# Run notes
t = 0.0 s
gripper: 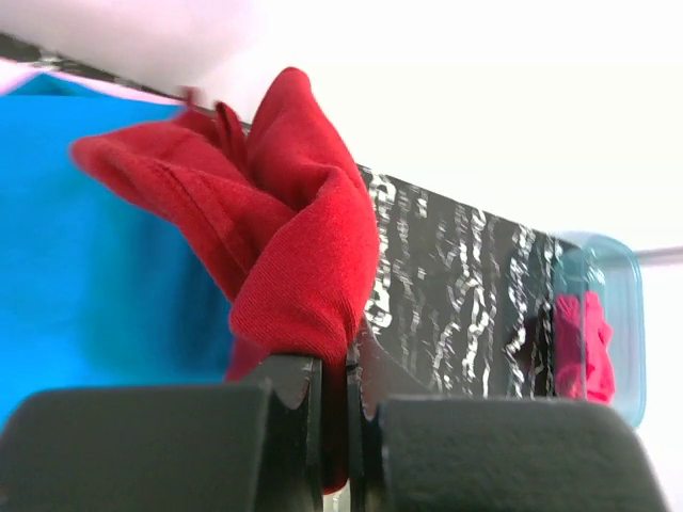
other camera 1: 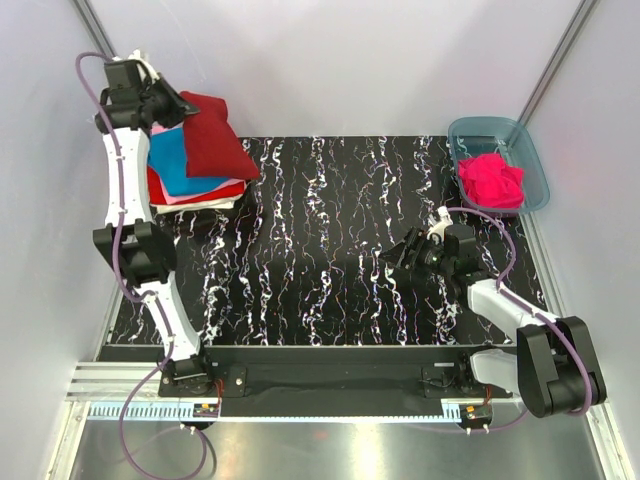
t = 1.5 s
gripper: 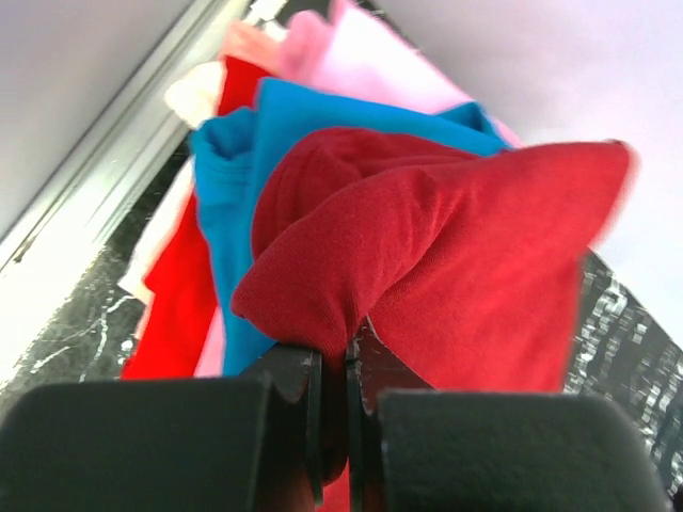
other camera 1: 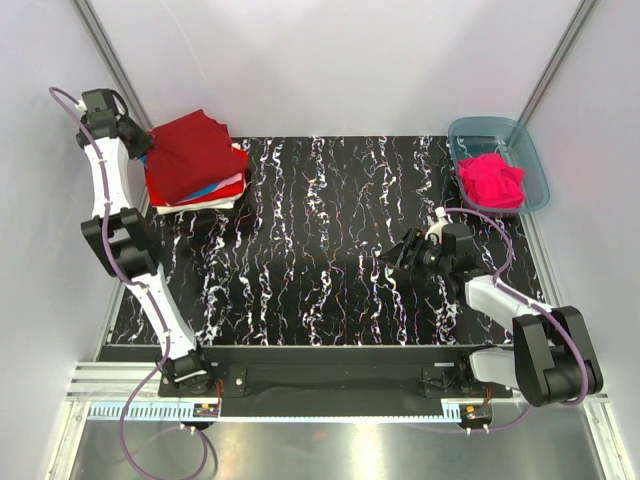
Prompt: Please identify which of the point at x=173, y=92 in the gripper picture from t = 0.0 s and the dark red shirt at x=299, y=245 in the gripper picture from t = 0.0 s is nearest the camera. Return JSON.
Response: {"answer": "dark red shirt at x=299, y=245 in the gripper picture from t = 0.0 s"}

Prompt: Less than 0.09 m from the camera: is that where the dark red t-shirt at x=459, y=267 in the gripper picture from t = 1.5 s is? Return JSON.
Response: {"answer": false}

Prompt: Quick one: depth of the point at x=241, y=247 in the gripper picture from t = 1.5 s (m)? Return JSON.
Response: {"answer_m": 0.184}

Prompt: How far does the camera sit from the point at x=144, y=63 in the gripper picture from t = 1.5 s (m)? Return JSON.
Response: {"answer_m": 0.290}

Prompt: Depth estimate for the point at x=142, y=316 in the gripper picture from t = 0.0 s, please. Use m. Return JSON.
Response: {"answer_m": 0.259}

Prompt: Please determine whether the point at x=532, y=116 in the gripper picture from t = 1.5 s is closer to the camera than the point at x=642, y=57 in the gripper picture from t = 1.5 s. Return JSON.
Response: {"answer": false}

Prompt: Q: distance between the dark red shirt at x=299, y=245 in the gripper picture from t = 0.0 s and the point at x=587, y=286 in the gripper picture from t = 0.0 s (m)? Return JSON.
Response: {"answer_m": 0.927}

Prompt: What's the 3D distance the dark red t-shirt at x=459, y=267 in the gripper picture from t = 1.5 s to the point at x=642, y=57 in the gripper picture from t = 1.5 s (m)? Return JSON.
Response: {"answer_m": 0.202}

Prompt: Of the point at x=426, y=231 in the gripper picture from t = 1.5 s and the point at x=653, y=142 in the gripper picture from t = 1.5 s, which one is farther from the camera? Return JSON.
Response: {"answer": "point at x=653, y=142 in the gripper picture from t = 1.5 s"}

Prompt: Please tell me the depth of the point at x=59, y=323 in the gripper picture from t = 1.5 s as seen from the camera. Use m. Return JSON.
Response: {"answer_m": 0.287}

